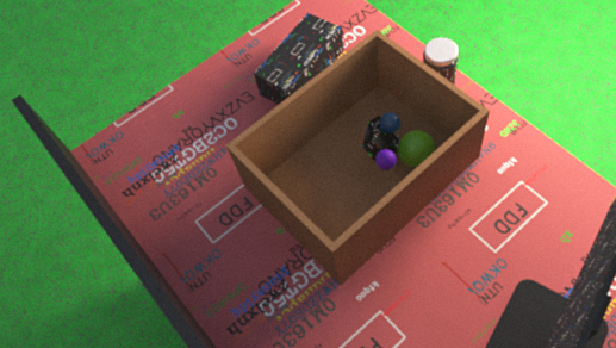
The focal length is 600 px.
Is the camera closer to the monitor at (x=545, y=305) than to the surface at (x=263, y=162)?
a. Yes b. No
a
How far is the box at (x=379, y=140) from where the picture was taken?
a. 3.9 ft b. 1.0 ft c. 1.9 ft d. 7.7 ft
a
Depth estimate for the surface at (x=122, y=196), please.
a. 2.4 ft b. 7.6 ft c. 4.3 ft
c
